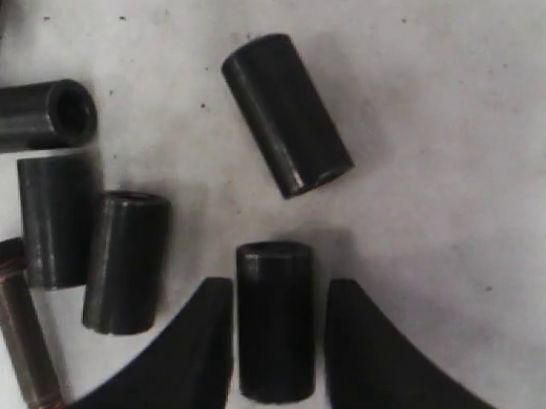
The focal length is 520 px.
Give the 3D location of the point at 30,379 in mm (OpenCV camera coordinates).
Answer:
(-65, 47, 143)

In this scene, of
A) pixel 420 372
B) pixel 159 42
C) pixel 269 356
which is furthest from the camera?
pixel 159 42

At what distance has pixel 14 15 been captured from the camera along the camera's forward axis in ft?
0.477

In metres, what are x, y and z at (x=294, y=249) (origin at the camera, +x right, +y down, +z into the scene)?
(0.005, 0.010, 0.116)

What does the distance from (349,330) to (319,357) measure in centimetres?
3.4

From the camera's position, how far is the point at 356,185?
0.120 metres

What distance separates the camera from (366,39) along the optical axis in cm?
11.7

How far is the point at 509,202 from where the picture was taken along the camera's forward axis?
11.1 centimetres

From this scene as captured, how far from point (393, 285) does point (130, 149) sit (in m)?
0.076

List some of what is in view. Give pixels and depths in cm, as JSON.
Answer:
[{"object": "upright-lying black sleeve", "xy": [274, 320], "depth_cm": 11.1}, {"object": "rusty bolt", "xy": [17, 331], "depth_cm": 14.3}]

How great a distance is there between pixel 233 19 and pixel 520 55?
0.066m

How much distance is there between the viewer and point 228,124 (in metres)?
0.129

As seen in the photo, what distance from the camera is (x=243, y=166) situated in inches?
5.06

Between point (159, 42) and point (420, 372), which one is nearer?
point (420, 372)

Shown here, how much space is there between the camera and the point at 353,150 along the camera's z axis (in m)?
0.120

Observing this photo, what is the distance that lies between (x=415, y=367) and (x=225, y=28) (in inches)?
3.50

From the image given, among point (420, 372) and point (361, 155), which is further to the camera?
point (361, 155)

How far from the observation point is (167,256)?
13.7 centimetres
